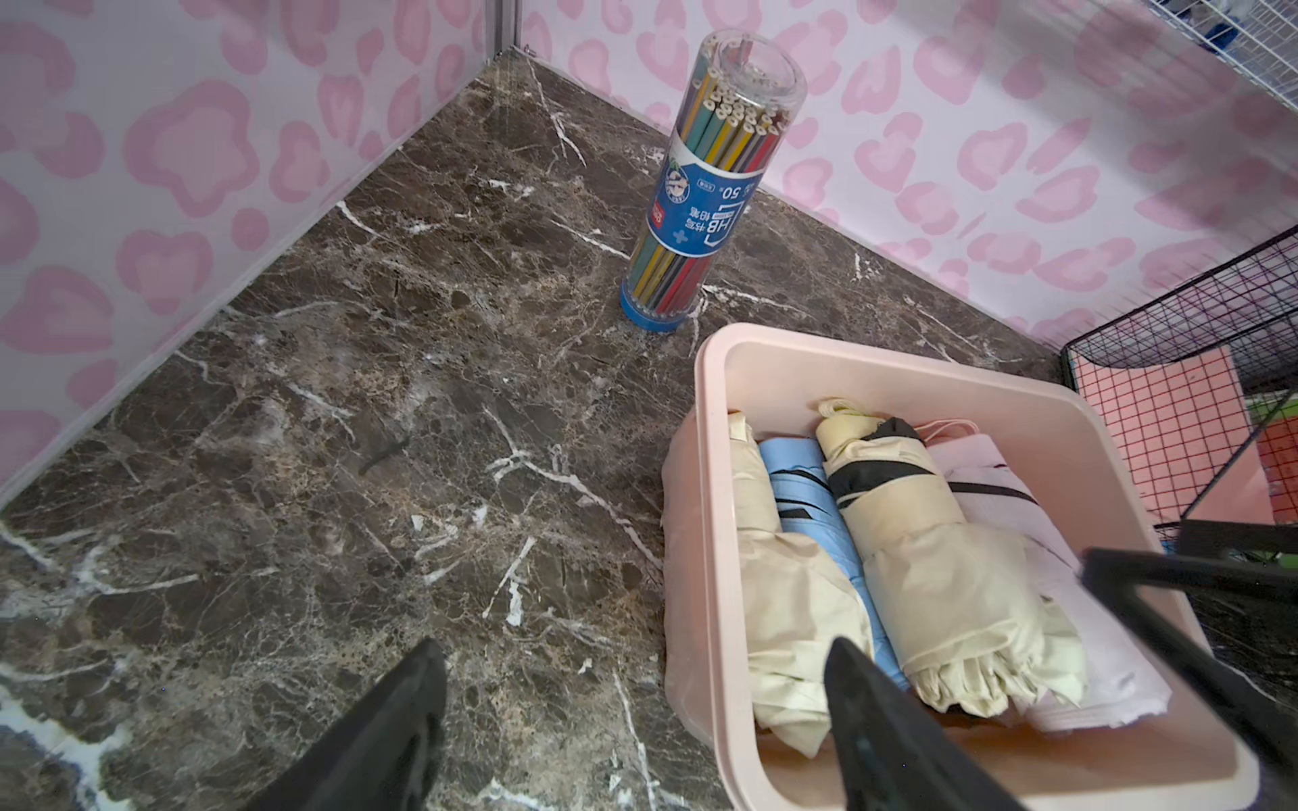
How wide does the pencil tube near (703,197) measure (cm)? 6.3
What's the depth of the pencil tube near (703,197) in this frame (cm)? 29.5
